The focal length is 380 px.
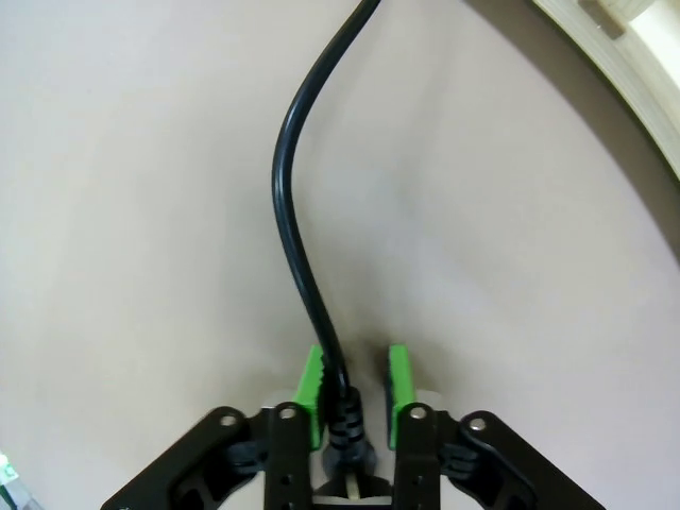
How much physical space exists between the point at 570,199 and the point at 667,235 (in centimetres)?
7.2

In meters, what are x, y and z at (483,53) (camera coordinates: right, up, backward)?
(0.067, 0.098, -0.152)

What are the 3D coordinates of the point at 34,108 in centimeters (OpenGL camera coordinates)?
(-17.7, 8.9, -15.8)

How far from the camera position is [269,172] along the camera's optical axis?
156 mm

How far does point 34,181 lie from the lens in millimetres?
159

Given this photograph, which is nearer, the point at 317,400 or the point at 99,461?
the point at 317,400

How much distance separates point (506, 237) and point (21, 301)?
0.251 metres

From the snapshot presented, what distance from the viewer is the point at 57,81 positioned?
0.516 ft

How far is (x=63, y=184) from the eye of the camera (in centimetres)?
15.9

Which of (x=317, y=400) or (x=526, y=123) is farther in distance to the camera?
(x=526, y=123)

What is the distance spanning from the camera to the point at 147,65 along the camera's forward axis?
15.6cm

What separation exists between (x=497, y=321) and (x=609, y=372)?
2.92 inches

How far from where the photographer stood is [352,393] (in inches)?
5.21

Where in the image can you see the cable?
[292,227]

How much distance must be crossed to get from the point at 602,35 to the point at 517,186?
0.077 m

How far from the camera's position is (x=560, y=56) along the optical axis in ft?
0.495

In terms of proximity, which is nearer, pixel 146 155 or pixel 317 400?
pixel 317 400

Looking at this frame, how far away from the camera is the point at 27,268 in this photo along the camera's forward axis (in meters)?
0.160
